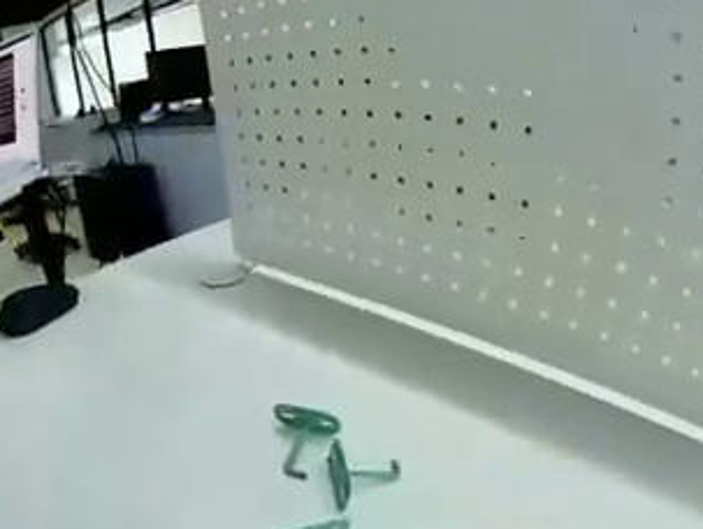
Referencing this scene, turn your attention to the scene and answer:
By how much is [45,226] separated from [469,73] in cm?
82.1

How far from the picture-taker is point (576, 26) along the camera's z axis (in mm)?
262

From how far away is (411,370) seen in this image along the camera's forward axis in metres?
0.370

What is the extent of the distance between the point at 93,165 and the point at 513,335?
117.05 inches

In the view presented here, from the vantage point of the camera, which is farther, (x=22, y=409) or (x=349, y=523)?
(x=22, y=409)

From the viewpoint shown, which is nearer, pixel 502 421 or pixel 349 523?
pixel 349 523

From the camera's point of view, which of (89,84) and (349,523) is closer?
(349,523)

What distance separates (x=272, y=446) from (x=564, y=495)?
0.615ft

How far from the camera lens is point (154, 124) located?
2.446 metres

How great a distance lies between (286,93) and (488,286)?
23.8 cm

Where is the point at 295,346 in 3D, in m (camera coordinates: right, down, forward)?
(-0.045, 0.068, 0.399)

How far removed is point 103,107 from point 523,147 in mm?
5411

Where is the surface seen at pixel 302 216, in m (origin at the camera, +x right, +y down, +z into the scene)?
(-0.046, -0.046, 0.468)

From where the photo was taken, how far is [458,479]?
268 millimetres

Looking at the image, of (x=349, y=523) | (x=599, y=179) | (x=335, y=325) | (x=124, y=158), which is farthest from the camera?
(x=124, y=158)

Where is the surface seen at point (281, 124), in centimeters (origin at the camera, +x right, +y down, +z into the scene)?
(-5.9, -13.1, 44.0)

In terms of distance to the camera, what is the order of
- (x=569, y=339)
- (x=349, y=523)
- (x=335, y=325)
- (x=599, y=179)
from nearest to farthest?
1. (x=349, y=523)
2. (x=599, y=179)
3. (x=569, y=339)
4. (x=335, y=325)

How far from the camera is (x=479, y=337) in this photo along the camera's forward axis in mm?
391

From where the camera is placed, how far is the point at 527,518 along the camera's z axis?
0.238 meters

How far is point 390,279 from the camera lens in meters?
0.428

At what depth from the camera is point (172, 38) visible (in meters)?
4.336

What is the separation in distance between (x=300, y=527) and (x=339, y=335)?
0.201 meters

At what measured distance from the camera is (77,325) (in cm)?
43.4
